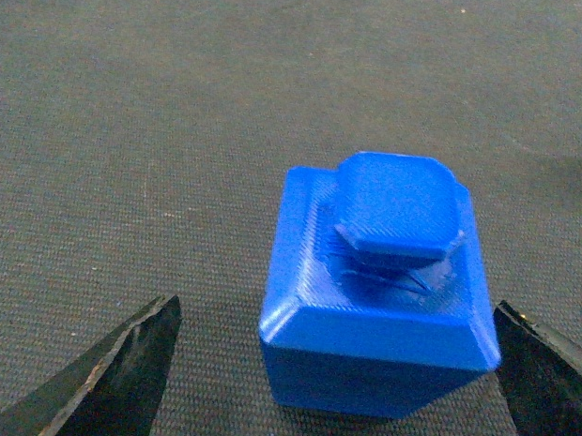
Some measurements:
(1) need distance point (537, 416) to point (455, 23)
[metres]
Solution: Approx. 0.286 m.
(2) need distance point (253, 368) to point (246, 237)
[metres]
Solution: Approx. 0.054 m.
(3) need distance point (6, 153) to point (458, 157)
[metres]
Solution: Approx. 0.223 m.
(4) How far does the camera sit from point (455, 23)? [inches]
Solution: Approx. 11.1 in.
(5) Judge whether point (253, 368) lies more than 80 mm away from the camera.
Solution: Yep.
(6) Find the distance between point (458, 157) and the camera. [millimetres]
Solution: Approx. 194 mm.
